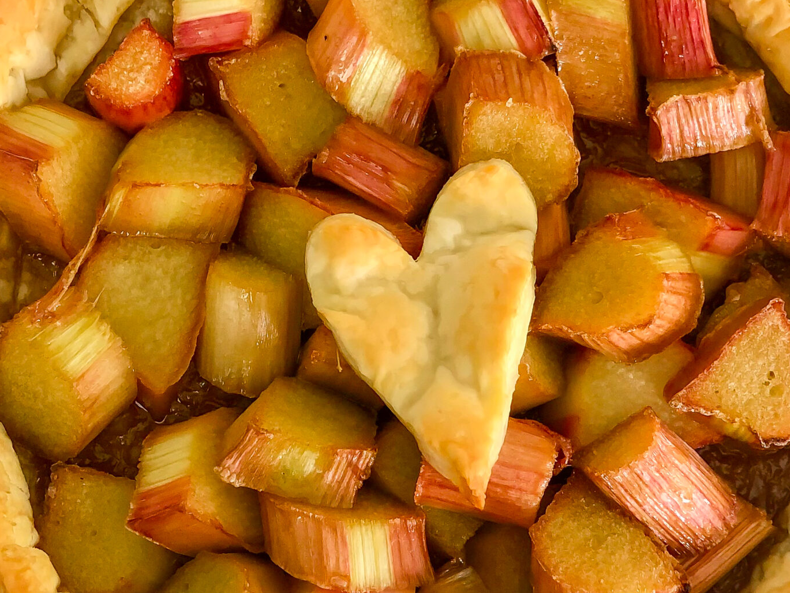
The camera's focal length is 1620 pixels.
Q: Could you tell me the width of the heart-shaped pastry seen at (439,313)? I need it in mm.
A: 41 millimetres.
Q: How far does the camera sit from the heart-shaped pastry seen at (439,313)? I need it in mm.
A: 326 millimetres.
